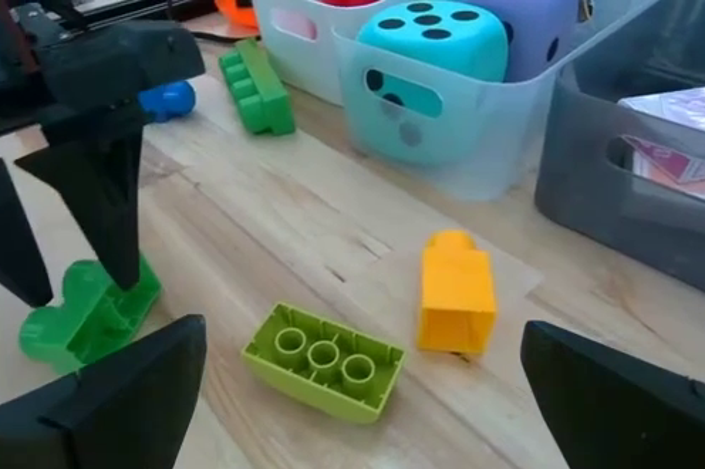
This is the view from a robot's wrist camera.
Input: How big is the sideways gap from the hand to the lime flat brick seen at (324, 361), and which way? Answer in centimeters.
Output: 1.1 to the left
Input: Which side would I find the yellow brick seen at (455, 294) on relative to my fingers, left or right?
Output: right
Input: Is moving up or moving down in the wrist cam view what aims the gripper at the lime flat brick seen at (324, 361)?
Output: down
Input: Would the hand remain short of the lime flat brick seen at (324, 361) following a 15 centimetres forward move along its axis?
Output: No
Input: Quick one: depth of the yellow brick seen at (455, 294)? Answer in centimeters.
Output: 20.3
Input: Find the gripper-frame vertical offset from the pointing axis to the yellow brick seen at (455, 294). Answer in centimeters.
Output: 3.0 down
